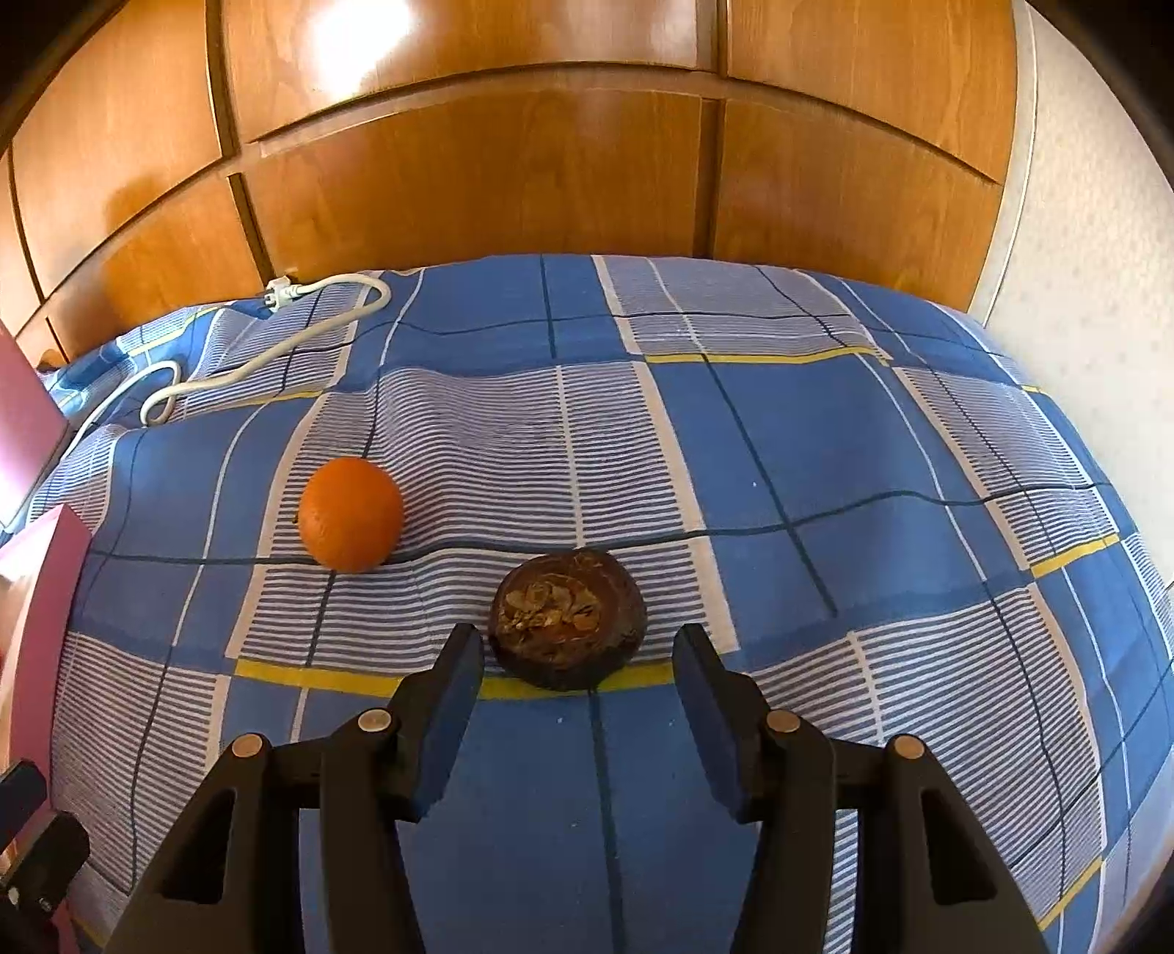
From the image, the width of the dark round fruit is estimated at 42 millimetres.
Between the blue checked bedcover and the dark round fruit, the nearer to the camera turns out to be the dark round fruit.
